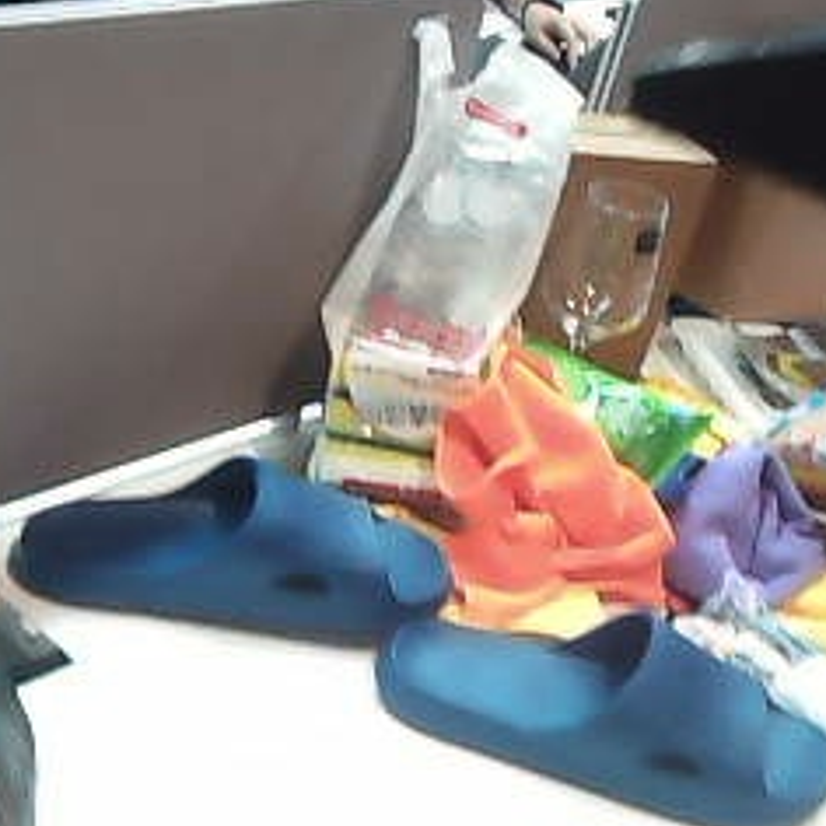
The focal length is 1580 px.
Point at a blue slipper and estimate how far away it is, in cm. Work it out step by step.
Position in the image: (624, 712)
Endpoints: (584, 784), (644, 612)
Span in pixels = sqrt((644 - 584)^2 + (784 - 612)^2) = 182 px
Real span ≈ 11.1 cm
Depth = focal length * real span / span in pixels = 1580 * 11.1 / 182 = 96.4 cm
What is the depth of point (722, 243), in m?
1.42
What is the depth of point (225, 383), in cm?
112.2
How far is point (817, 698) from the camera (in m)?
1.01
